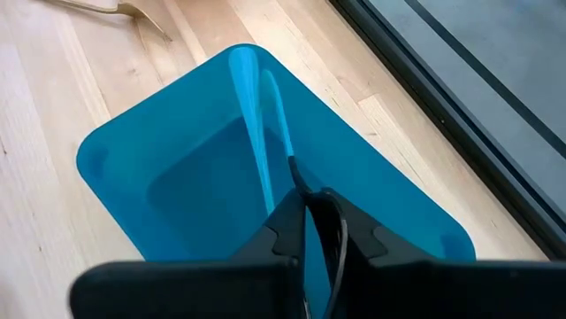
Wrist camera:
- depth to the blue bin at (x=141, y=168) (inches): 7.6
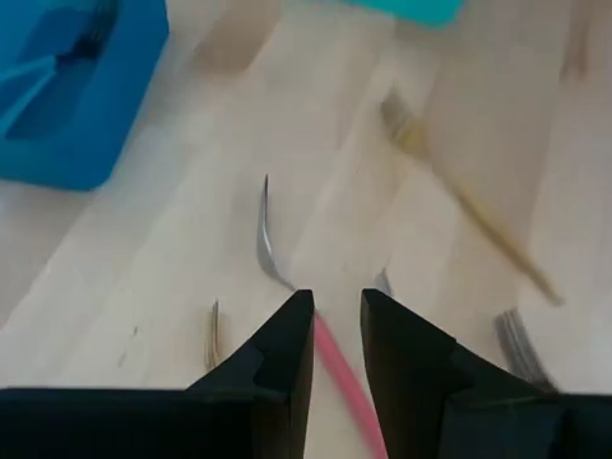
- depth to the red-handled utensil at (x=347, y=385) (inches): 8.8
